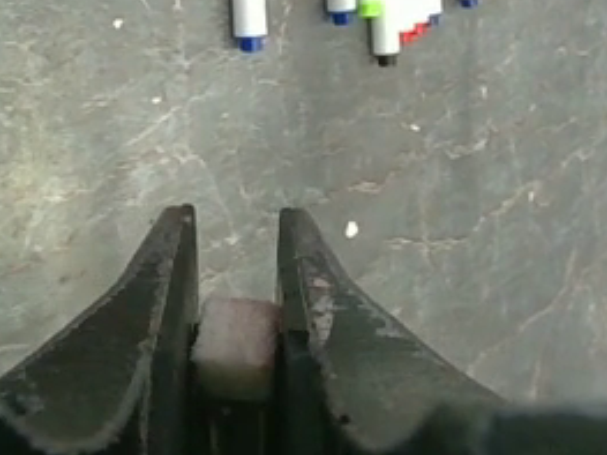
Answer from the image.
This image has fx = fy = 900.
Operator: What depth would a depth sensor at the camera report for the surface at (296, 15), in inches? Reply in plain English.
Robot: Depth: 11.7 in.
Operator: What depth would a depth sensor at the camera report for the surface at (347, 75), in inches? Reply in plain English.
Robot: Depth: 12.8 in.
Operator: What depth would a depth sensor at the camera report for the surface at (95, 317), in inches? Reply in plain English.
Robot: Depth: 3.9 in.
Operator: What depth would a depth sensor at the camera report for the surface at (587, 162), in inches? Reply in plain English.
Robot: Depth: 20.5 in.
